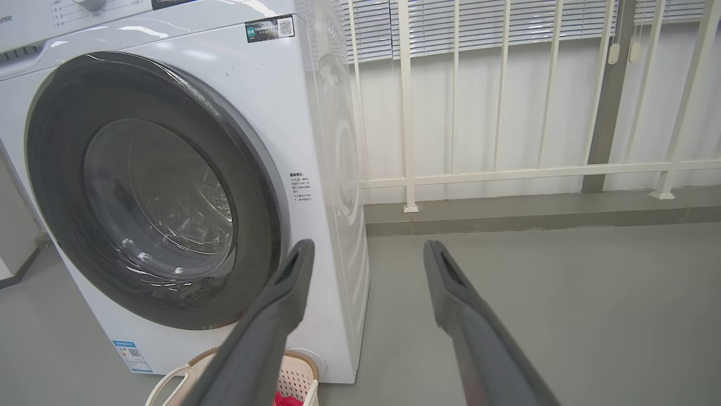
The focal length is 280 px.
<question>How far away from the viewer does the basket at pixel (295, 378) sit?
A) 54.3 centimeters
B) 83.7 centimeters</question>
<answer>A)</answer>
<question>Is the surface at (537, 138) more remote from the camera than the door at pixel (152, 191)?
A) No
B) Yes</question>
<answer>B)</answer>
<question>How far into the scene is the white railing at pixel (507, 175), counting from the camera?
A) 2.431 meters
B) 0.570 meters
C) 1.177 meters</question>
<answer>C)</answer>
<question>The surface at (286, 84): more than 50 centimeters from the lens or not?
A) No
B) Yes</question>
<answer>A)</answer>
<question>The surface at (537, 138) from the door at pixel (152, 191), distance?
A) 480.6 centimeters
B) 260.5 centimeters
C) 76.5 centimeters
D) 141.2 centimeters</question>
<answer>D)</answer>
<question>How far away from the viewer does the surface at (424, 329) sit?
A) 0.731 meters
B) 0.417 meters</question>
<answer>A)</answer>
